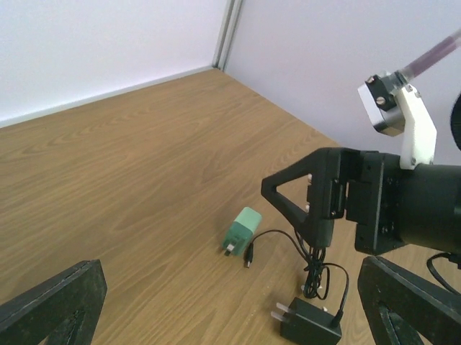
Which sideways direction is away from the small mint-green cube plug for the gripper, left or right? Left
Quick one: is the black wall adapter right or left of the gripper in the frame? Right
Image-space vertical direction needed to move the black wall adapter onto the barrel jack: up or down? Up
Looking at the picture, is the barrel jack to the right or to the left of the fingertips? Right
The small mint-green cube plug won't move. To reach it, does the black wall adapter go up or down in the image? Up
